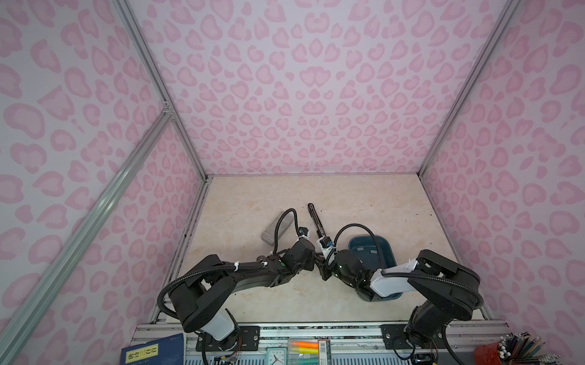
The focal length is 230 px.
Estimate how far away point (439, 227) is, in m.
1.034
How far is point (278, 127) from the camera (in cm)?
105.7
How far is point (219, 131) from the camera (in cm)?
106.7
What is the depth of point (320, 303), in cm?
82.1
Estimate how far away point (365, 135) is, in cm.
109.2
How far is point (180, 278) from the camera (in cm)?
41.6
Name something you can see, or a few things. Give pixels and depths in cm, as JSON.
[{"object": "aluminium base rail", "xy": [352, 343], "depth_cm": 73.8}, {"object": "pencil holder with pencils", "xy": [502, 352], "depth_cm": 58.4}]
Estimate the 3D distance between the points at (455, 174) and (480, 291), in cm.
48.6
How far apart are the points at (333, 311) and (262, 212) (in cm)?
52.3
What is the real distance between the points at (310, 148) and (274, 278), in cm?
71.6
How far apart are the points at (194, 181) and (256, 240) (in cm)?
49.9
